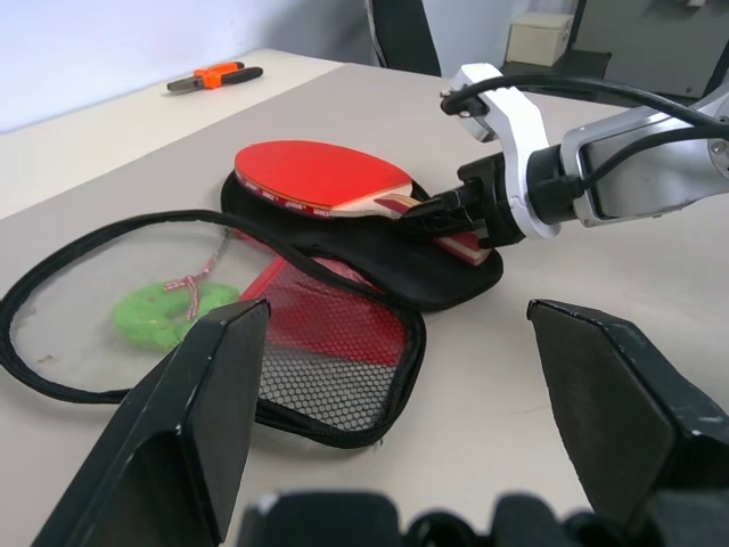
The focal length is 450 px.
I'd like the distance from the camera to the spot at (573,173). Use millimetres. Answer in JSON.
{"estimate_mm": 260}
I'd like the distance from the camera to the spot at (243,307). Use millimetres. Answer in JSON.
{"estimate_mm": 92}
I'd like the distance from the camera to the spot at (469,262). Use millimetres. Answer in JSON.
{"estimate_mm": 333}
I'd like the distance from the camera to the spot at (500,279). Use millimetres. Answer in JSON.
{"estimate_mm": 335}
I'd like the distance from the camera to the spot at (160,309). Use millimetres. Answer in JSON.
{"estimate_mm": 294}
